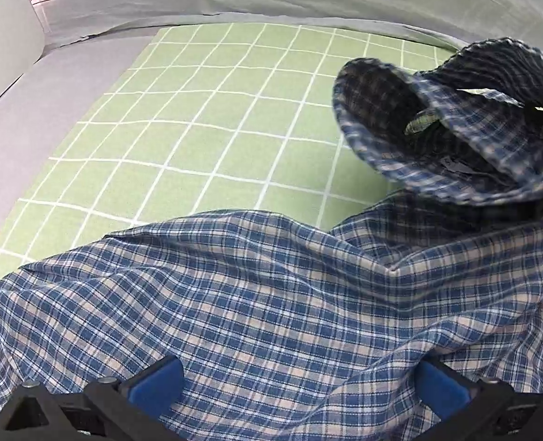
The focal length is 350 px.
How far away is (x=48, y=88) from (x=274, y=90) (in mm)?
323

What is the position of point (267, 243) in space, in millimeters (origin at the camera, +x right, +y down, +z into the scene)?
(-2, 12, 184)

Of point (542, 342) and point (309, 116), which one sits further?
point (309, 116)

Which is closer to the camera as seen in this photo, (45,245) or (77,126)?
(45,245)

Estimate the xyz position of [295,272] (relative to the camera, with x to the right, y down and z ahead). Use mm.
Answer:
(12, 26, 178)

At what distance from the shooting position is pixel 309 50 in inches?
13.70

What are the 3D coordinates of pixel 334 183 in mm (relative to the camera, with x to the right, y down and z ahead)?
(42, -25, 235)

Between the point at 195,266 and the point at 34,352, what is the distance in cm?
10.6

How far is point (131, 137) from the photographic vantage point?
28.4 centimetres

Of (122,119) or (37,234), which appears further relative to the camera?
(122,119)

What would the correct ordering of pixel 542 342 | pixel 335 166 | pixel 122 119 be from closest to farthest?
1. pixel 542 342
2. pixel 335 166
3. pixel 122 119

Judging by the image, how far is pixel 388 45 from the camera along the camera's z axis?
35.9cm

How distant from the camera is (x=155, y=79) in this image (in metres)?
0.340

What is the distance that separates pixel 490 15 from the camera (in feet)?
1.135

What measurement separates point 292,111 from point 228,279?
16.3cm

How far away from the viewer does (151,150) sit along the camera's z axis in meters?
0.270

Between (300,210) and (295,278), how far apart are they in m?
0.060

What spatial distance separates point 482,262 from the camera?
0.481 feet

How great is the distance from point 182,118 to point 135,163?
2.33 inches

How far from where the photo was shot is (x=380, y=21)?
39.6 cm

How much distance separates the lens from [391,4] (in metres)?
0.384

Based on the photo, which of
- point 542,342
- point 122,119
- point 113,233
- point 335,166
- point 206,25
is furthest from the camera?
point 206,25

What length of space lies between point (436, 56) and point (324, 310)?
0.342 m
